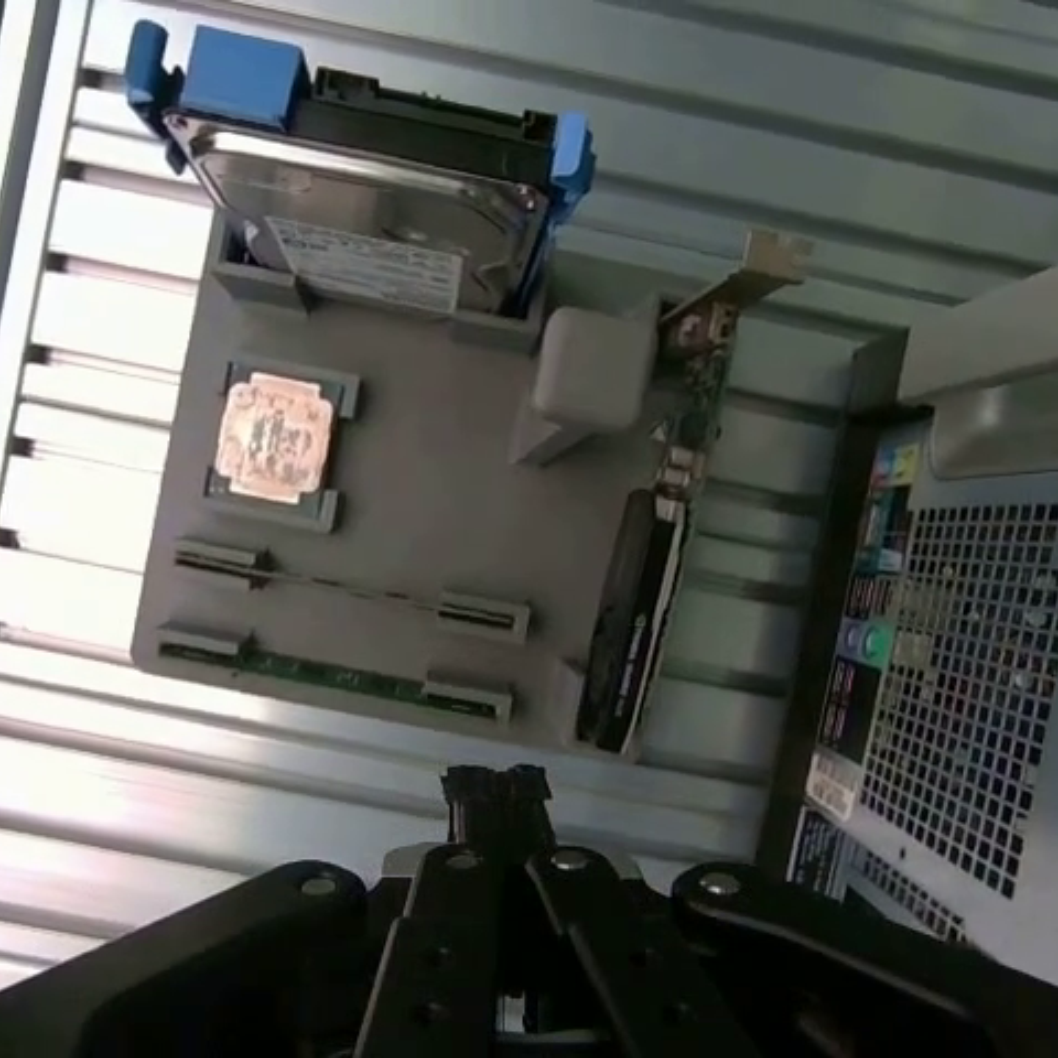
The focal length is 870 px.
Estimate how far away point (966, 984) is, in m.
0.082
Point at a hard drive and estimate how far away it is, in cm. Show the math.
Location: (395, 199)
Opposite edges: (158, 133), (554, 230)
Size in pixels = √((554 − 158)² + (230 − 133)²) = 408 px
True size ≈ 11.0 cm
Depth = focal length × true size / size in pixels = 870 × 11.0 / 408 = 23.5 cm
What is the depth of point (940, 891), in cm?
26.3
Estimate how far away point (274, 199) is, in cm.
24.9
